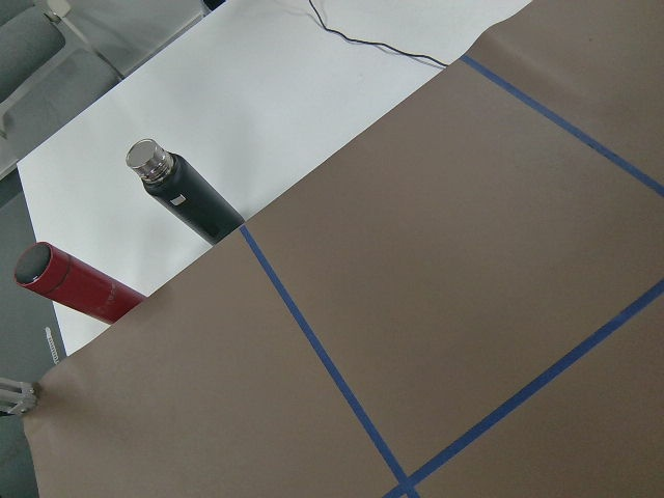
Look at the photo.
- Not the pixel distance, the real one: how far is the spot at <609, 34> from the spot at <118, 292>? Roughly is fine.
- 76 cm
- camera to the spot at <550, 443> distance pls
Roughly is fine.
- 45 cm
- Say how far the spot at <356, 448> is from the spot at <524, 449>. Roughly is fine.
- 17 cm
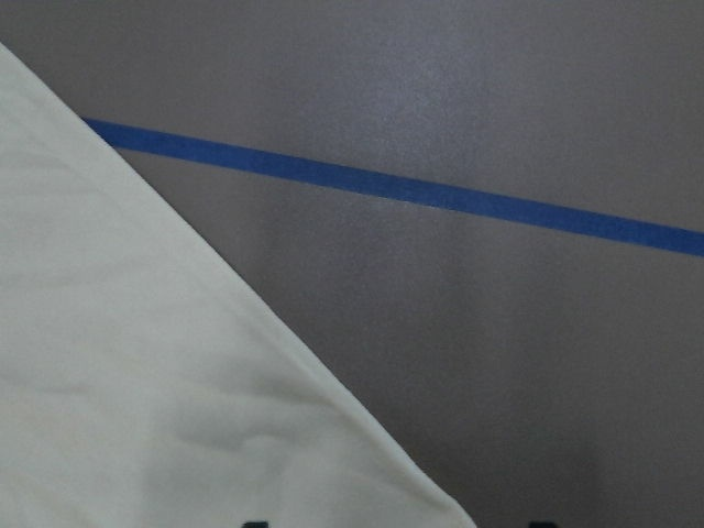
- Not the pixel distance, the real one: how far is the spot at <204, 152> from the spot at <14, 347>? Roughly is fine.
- 10 cm
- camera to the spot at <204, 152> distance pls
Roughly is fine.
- 20 cm
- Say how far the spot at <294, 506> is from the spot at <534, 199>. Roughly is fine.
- 14 cm
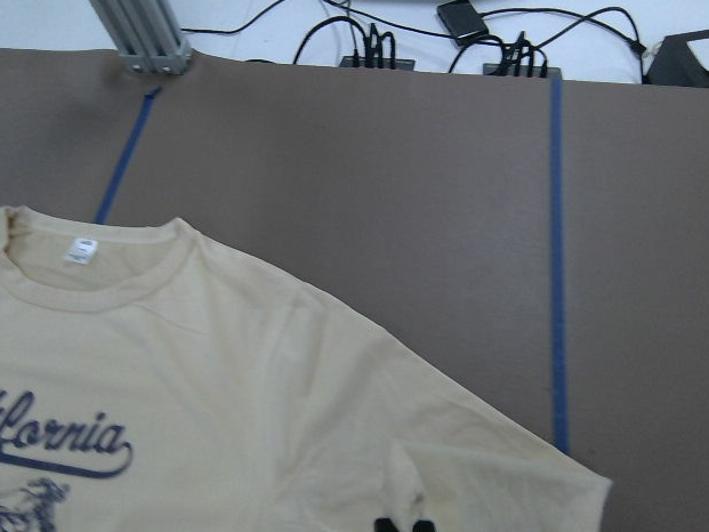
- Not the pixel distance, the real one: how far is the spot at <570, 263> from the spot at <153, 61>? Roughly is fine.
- 44 cm
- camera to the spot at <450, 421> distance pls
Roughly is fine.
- 38 cm
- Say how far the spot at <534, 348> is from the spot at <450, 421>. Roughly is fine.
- 8 cm
